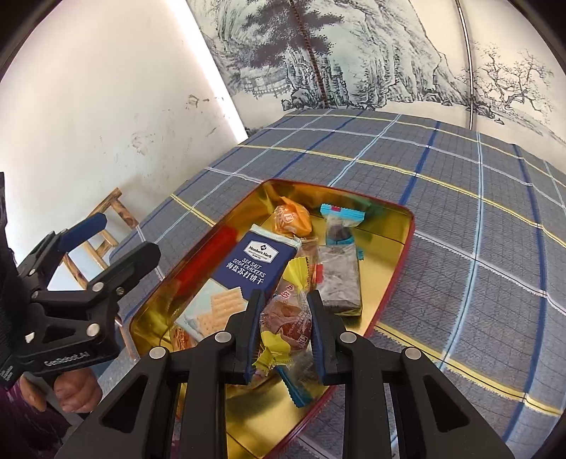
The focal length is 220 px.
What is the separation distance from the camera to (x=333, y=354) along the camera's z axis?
0.227 ft

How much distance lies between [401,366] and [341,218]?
15.4 centimetres

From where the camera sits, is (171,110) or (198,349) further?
(171,110)

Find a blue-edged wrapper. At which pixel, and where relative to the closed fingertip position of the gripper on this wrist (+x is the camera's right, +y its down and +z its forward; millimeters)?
[338,226], offset (49, -48, 67)

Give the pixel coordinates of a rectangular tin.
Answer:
[407, 226]

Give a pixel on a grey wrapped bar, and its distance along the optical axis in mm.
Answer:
[340,279], 163 mm

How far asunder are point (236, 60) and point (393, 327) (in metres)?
1.011

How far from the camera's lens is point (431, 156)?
0.918ft

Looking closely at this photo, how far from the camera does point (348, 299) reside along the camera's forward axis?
14.9 cm

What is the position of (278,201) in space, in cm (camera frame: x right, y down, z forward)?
(-0.6, -4.7, 26.4)

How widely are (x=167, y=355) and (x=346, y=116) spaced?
0.594 metres

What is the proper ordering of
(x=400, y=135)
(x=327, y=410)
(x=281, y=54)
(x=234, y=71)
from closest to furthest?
(x=327, y=410), (x=400, y=135), (x=281, y=54), (x=234, y=71)

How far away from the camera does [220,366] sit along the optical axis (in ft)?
0.208

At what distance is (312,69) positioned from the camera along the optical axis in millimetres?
562

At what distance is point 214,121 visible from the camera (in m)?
0.935

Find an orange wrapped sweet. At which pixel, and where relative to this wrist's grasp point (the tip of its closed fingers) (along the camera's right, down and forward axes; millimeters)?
(292, 221), offset (7, -54, 86)

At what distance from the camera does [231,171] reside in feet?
1.393

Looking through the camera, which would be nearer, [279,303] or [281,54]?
[279,303]

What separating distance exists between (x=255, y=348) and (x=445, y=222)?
233 millimetres

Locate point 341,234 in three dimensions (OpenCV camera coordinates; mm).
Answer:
(52, -4, 195)

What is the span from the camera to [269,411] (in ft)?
0.425
